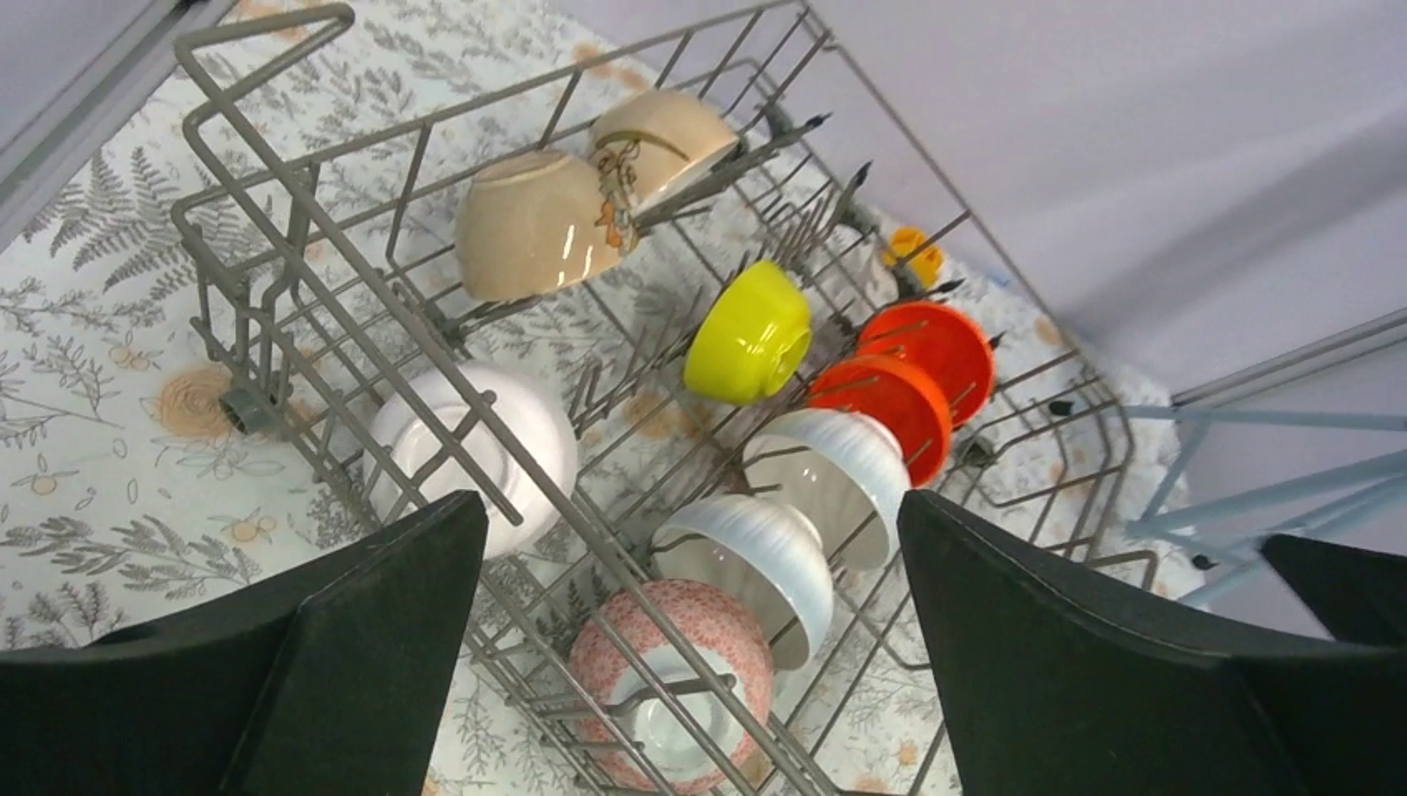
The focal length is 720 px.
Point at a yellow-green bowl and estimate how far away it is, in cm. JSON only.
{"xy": [749, 347], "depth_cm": 47.9}
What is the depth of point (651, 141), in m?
0.459
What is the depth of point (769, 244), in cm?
68.5
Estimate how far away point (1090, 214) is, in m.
0.762
